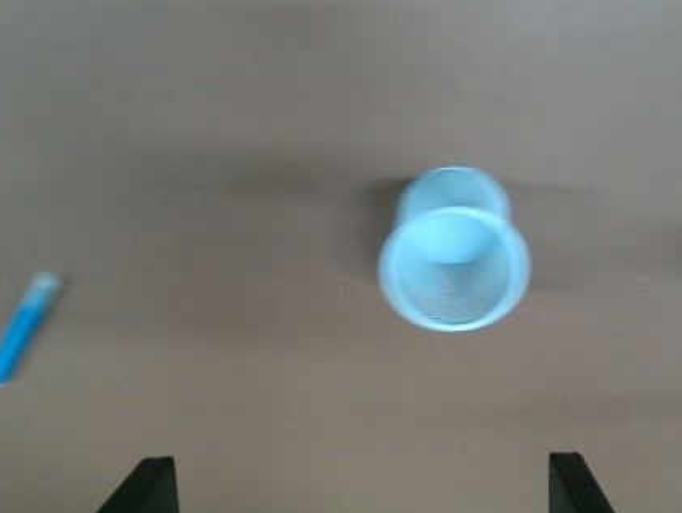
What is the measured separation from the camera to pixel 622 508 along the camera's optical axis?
23.27 inches

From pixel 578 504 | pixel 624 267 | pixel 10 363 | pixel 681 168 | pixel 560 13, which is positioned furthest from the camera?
pixel 10 363

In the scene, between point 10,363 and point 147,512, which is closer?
point 147,512

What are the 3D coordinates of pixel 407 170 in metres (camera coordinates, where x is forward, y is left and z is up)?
(0.475, -0.051, 0.066)

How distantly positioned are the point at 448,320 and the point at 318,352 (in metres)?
0.164

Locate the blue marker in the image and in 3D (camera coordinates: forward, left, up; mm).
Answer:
[21, 328], at (571, 272, -61)

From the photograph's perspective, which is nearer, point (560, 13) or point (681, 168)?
point (560, 13)

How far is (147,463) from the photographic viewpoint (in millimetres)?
150

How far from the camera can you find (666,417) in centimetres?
54.0

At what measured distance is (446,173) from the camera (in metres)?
0.464

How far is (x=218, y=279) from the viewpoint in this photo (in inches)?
21.19

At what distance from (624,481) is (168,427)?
0.433 m

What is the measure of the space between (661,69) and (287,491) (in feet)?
1.649

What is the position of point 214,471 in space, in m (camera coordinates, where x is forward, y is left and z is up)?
(0.632, 0.122, -0.208)

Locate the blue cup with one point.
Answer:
(451, 251)

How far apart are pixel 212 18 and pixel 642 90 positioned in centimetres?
30.8

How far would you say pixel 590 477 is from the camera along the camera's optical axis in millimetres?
131

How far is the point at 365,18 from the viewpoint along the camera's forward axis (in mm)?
432

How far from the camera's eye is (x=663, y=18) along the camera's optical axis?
1.321ft
